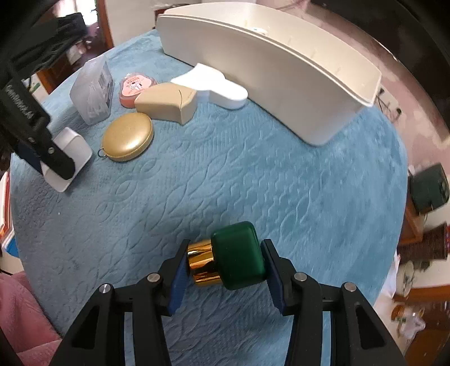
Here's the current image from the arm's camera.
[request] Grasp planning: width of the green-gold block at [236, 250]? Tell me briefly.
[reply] 25 mm
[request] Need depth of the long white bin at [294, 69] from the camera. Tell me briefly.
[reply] 104 mm from the camera.
